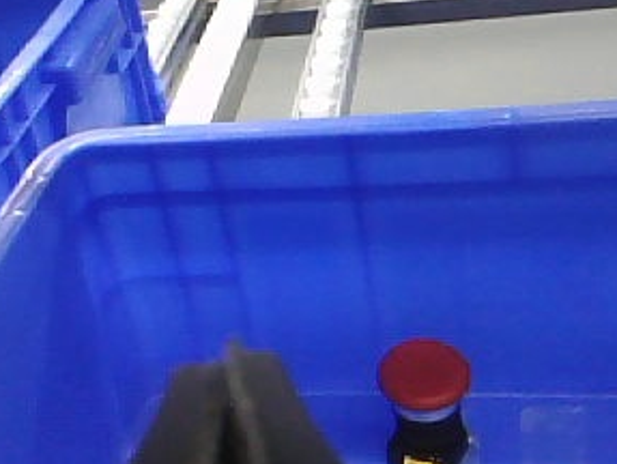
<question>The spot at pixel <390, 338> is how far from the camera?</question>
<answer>521 mm</answer>
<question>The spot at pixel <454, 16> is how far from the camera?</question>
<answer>1083 mm</answer>
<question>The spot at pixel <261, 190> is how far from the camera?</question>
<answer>481 mm</answer>
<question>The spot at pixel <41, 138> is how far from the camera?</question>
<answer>581 mm</answer>
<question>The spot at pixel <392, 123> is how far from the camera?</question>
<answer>457 mm</answer>
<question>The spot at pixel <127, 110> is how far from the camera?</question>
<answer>746 mm</answer>
